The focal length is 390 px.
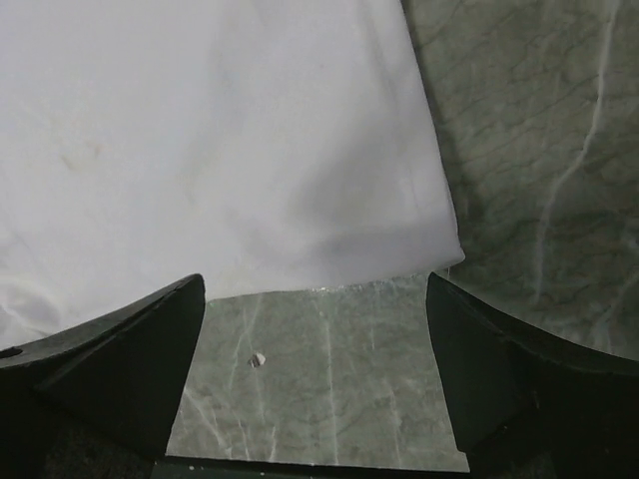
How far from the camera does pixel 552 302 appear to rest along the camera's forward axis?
0.462ft

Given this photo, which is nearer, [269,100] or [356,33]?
[356,33]

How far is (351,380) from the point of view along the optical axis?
198mm

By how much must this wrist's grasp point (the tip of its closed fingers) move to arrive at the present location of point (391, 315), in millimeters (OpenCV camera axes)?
(34, 16, 26)

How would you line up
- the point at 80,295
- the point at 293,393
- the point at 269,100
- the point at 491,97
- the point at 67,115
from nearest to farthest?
the point at 491,97 → the point at 269,100 → the point at 293,393 → the point at 67,115 → the point at 80,295

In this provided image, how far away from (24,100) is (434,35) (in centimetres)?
27.2

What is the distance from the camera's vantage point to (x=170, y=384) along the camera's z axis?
0.12 m

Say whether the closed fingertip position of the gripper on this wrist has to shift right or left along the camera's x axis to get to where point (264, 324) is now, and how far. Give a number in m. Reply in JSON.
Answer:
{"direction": "left", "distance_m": 0.030}

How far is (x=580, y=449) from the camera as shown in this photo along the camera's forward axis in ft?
0.20

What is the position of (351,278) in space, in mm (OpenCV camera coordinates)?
(11, 19, 179)

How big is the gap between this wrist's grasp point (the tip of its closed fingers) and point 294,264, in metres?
0.04

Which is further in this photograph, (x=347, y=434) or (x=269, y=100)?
(x=347, y=434)

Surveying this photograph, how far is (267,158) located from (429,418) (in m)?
0.14

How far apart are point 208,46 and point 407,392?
18.5 cm

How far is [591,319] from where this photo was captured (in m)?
0.14

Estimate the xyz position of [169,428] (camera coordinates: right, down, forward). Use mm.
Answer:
(-48, 58, 117)

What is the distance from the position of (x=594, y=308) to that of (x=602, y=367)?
0.09 meters

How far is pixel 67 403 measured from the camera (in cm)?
7.2

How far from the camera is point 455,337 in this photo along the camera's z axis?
11.3 centimetres

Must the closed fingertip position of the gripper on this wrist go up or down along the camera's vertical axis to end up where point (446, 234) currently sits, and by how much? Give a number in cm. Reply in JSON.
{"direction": "up", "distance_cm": 2.0}

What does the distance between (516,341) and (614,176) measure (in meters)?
0.07

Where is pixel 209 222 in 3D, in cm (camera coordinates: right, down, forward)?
(-6.4, -0.8, 21.2)

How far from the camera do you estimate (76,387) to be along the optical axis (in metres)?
0.07

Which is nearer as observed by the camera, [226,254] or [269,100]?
[269,100]

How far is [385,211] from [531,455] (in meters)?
0.10

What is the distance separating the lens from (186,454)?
0.30 m

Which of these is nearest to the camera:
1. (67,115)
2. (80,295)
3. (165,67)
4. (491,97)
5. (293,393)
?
(491,97)
